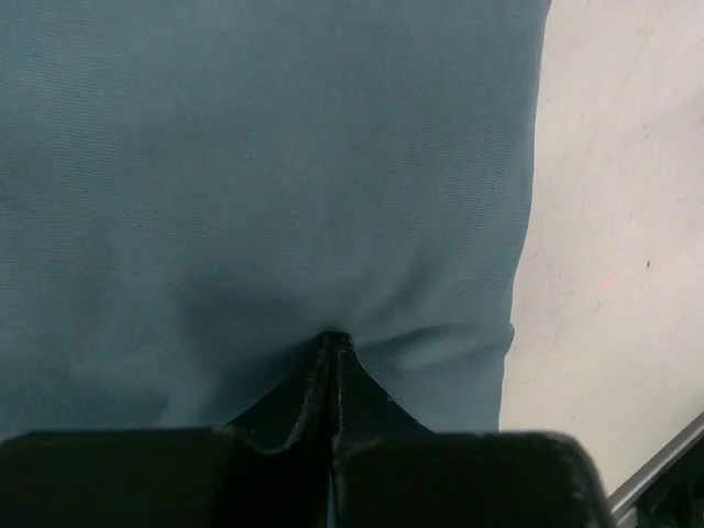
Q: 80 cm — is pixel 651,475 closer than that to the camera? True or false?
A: true
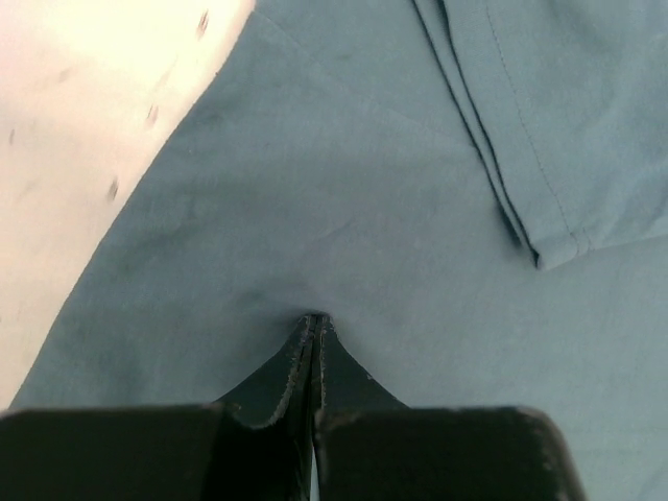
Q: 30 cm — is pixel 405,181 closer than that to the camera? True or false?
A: true
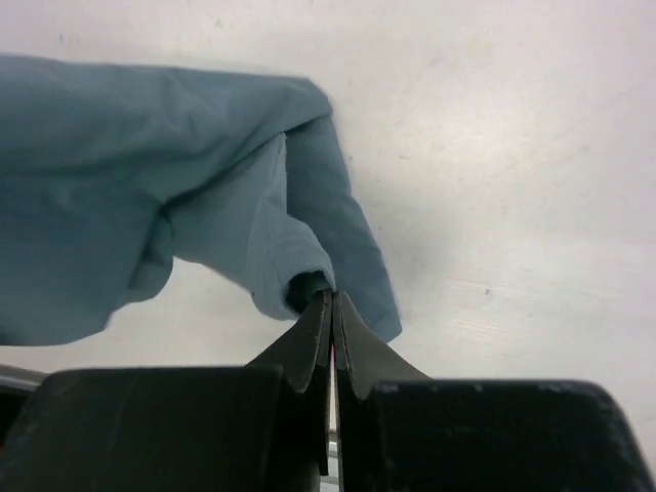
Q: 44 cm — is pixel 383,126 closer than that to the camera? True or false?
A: true
